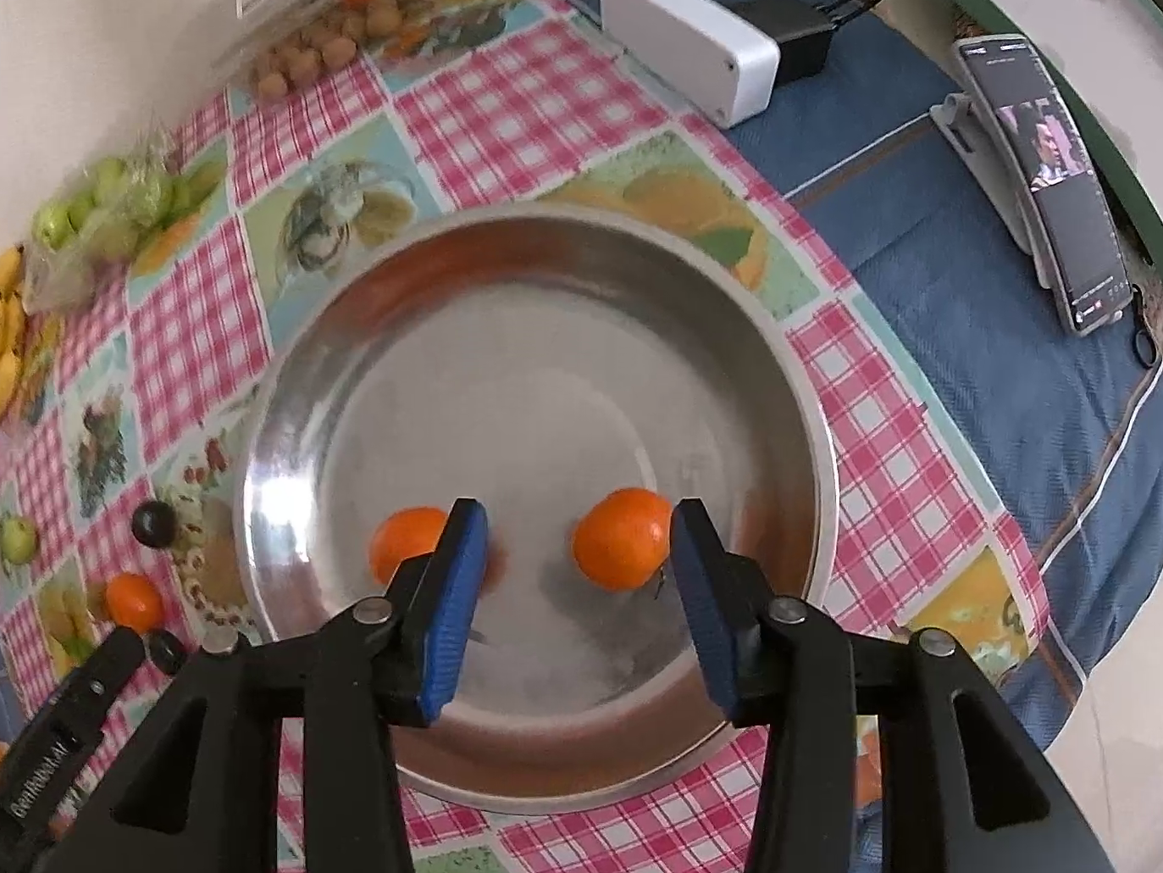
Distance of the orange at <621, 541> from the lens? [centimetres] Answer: 15.6 cm.
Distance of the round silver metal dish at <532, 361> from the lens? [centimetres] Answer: 21.4 cm.
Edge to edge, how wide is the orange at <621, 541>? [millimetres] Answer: 36 mm.
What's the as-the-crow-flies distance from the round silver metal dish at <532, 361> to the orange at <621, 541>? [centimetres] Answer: 8.8 cm.
